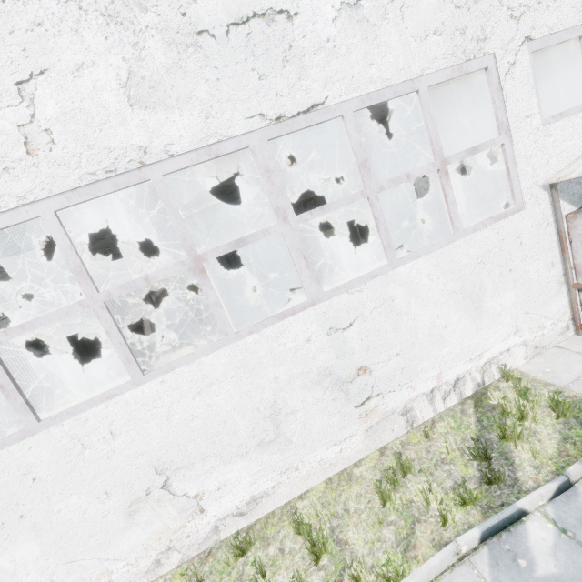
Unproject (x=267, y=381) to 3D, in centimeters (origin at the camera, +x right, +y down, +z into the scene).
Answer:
(-34, 132, 423)

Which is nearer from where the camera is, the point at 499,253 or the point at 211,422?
the point at 211,422

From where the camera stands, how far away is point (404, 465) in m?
4.19

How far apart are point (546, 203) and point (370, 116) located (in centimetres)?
999

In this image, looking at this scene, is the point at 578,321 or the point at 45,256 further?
the point at 45,256

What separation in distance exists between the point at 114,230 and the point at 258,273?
9.94 meters

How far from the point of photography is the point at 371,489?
422cm

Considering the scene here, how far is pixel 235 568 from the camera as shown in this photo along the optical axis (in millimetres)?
3889

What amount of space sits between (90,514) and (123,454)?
0.90 m

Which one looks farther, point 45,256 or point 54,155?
point 45,256

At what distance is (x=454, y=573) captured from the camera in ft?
9.94

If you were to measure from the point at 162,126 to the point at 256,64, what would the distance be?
1.44m

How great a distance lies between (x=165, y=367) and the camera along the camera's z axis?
3.89 metres

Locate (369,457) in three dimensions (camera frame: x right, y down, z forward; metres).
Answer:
(1.28, 2.72, 4.74)

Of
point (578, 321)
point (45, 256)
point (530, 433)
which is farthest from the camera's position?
point (45, 256)

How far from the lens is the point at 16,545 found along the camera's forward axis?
3672 millimetres

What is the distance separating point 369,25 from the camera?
13.0 ft

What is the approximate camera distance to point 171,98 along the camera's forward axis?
3500 mm

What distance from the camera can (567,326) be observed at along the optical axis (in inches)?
220

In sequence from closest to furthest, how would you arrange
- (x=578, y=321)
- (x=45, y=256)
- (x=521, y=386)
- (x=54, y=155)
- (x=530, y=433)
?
(x=54, y=155) → (x=530, y=433) → (x=521, y=386) → (x=578, y=321) → (x=45, y=256)

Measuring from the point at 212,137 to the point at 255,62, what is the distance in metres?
1.11

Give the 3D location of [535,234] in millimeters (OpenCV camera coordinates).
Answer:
(4294, -999, 5117)

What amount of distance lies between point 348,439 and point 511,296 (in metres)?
3.79
